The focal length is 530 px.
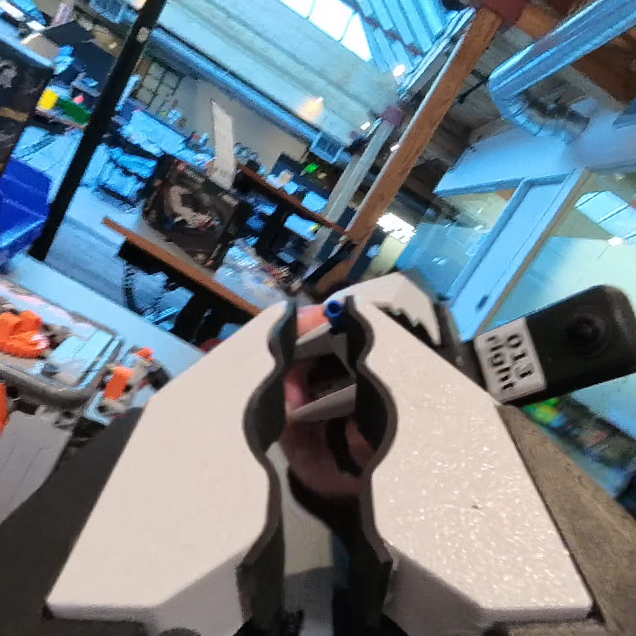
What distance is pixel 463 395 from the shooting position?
9.6 cm

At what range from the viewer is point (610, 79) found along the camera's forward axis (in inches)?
154.37

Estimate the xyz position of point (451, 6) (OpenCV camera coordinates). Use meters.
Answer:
(1.076, -2.450, 4.445)

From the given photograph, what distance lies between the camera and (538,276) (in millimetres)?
4450

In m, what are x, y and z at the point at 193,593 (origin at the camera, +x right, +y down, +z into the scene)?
(-0.015, 0.034, 0.063)

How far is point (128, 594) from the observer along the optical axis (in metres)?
0.062

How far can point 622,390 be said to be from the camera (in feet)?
11.411

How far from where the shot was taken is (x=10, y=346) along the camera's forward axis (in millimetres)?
238

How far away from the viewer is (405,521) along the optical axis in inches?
2.81

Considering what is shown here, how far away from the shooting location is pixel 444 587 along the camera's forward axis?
62 mm

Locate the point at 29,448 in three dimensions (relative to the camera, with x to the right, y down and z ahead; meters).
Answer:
(-0.121, 0.056, 0.220)

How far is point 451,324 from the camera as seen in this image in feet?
0.869
